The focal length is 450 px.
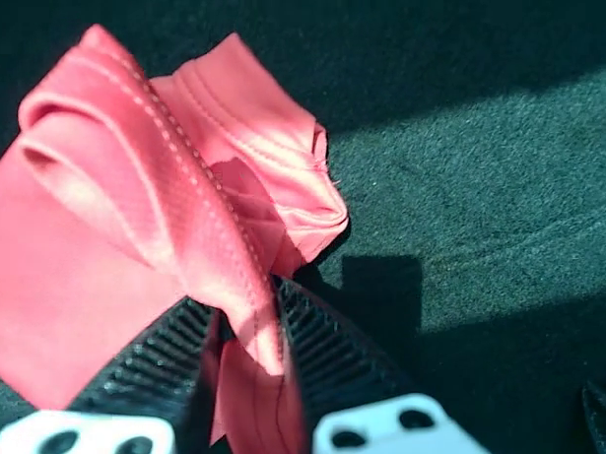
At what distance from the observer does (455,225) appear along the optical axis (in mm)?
193

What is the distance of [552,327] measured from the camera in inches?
8.00

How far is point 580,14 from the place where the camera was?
0.179 meters

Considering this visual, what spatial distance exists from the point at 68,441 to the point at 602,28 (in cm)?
22.2

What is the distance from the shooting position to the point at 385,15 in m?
0.178

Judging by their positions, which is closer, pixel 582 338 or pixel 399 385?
pixel 399 385

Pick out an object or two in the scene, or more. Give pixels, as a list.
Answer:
- crumpled red fabric shirt (114,207)

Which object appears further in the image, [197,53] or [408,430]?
[197,53]

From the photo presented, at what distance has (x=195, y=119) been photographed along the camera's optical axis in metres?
0.157

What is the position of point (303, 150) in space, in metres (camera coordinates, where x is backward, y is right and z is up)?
(-0.163, 0.000, 0.028)

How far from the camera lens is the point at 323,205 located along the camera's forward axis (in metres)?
0.167

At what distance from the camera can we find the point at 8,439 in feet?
0.227

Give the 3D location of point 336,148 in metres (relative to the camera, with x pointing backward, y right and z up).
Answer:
(-0.186, 0.014, 0.033)

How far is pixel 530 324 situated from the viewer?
20.3 centimetres

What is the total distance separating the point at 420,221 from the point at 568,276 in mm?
69

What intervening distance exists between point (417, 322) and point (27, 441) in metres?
0.162

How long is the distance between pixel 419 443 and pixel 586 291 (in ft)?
0.539
